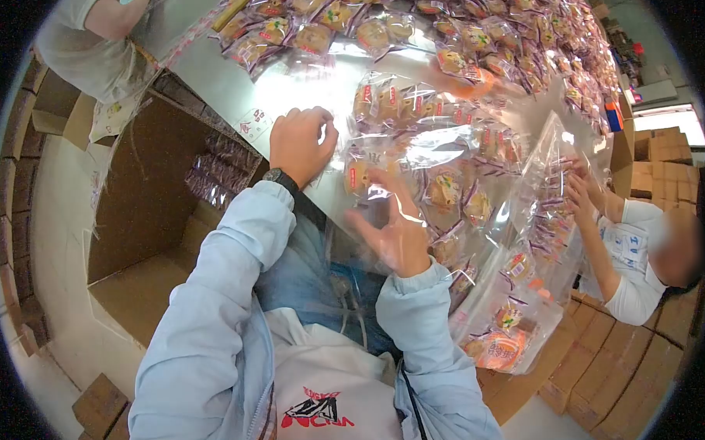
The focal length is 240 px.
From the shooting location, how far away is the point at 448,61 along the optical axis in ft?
1.09

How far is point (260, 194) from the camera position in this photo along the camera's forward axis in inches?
11.01

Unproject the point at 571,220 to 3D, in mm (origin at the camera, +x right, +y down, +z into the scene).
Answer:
(677, -1, 504)

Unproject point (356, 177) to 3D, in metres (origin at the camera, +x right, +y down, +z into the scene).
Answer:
(0.005, -0.059, 0.326)

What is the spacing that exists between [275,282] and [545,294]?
2.119 feet

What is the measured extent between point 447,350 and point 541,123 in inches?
24.11

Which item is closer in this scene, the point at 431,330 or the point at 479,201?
the point at 431,330

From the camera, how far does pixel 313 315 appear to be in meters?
0.44

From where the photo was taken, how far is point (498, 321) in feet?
1.36

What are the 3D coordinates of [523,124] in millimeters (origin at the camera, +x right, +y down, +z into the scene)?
(421, -235, 441)

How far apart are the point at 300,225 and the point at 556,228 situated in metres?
0.59

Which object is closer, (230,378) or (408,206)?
(230,378)

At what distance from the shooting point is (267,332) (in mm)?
301

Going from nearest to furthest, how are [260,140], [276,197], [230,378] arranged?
[230,378] < [276,197] < [260,140]

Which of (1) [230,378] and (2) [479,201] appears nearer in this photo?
(1) [230,378]

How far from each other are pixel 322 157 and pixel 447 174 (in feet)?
0.74

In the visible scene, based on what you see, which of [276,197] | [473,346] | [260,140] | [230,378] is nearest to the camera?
[230,378]

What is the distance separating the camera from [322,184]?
384mm

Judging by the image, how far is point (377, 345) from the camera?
18.08 inches

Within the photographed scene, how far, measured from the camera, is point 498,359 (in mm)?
448

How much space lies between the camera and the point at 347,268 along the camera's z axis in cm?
50.0

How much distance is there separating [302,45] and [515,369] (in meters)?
0.91

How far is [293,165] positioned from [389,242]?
170mm
